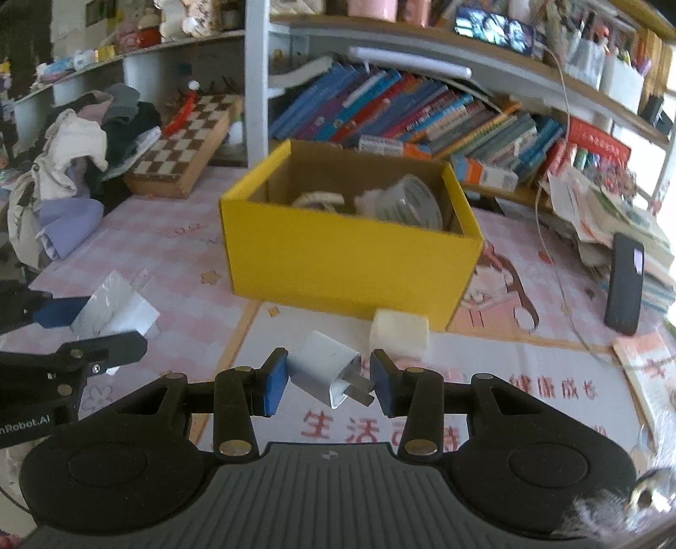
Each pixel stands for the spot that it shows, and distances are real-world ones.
How far is point (x=263, y=94) from point (x=281, y=362)? -> 567 mm
How far is point (x=501, y=256) from point (x=448, y=419)? -> 308 mm
How far is point (x=112, y=137) from point (x=486, y=139)? -> 777 mm
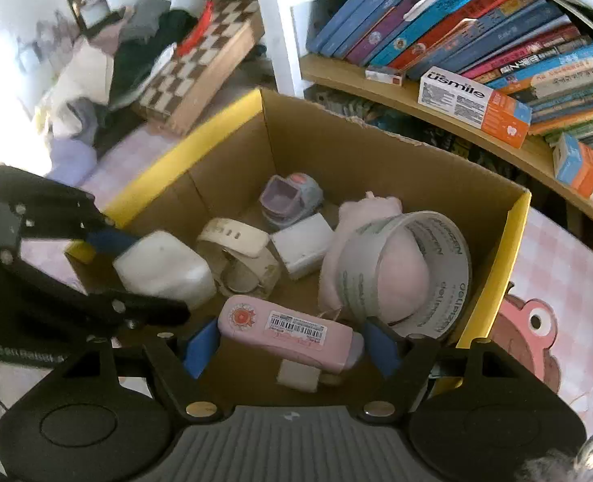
How far is point (x=228, y=110) from point (x=359, y=155)? -> 115 mm
How far is point (x=519, y=318) from point (x=304, y=322)? -> 219 mm
How far is point (x=329, y=307) from point (x=156, y=370)? -> 153 mm
